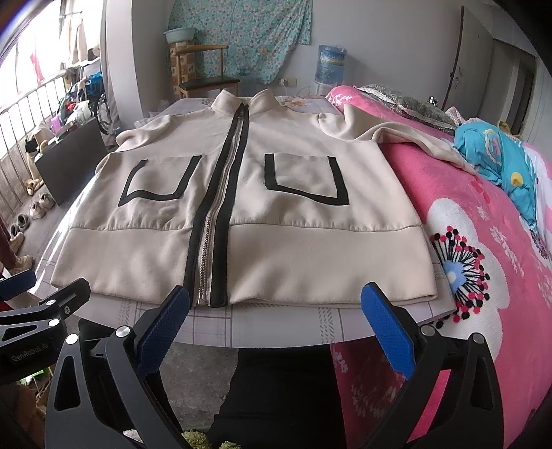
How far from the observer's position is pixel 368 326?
0.555ft

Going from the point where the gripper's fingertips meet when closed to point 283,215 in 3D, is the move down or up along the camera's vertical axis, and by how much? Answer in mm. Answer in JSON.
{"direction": "up", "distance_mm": 53}

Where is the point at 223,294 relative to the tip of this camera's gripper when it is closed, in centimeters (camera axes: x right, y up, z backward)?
(-4.6, -2.2, -5.4)

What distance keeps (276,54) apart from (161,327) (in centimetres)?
218.3

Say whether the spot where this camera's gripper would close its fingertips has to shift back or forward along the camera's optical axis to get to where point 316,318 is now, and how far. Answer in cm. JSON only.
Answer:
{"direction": "forward", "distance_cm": 4.8}

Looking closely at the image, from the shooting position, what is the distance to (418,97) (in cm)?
160.9

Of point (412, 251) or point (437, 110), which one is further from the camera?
point (437, 110)

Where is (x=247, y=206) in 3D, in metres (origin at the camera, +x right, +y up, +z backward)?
(-0.031, 0.027, -0.255)

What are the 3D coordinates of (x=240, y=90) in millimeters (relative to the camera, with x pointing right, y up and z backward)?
(-319, 1357, -1749)

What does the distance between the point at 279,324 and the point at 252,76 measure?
2.145 meters

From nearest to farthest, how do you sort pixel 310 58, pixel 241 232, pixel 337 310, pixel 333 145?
pixel 337 310 → pixel 241 232 → pixel 333 145 → pixel 310 58

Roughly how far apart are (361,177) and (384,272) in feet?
0.512

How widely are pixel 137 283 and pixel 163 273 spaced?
3.2 centimetres

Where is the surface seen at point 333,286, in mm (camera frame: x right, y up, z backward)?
(57, -53, -191)

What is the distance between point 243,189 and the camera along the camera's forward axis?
0.906 ft

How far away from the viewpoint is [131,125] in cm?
142.5

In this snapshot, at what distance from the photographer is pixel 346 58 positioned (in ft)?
4.804

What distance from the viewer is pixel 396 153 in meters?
0.371

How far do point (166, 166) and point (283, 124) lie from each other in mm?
278

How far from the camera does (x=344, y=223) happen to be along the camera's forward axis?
0.239 meters

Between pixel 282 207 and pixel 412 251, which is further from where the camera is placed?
pixel 282 207

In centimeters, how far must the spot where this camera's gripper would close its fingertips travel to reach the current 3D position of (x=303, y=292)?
6.7

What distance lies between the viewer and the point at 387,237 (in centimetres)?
22.0

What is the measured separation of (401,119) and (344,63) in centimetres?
158.8

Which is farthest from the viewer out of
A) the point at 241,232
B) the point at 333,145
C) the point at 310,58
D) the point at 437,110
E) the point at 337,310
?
the point at 310,58

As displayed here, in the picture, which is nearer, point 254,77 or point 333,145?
point 333,145

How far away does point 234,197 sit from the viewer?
26.8cm
